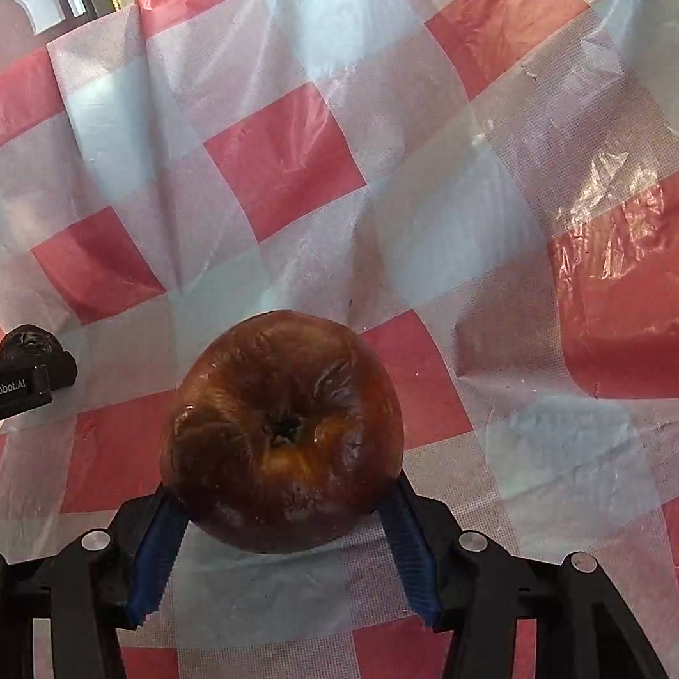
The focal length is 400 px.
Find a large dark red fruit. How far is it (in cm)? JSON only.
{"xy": [282, 446], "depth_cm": 8.4}
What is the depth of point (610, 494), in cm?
10.8
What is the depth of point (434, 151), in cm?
12.7
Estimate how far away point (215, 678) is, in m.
0.115
